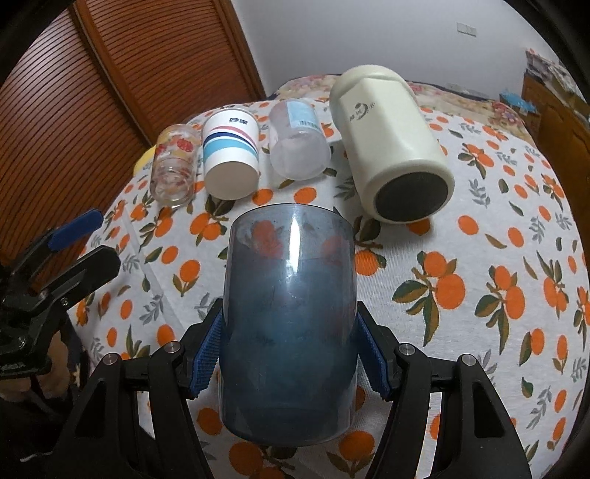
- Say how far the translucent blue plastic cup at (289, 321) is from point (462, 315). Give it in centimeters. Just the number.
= 12.4
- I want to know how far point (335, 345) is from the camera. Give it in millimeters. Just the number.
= 79
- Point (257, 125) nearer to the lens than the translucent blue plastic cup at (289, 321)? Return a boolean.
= false
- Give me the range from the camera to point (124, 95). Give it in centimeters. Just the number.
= 50.1
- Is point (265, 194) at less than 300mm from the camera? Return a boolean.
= true
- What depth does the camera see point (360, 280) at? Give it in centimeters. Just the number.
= 14.8
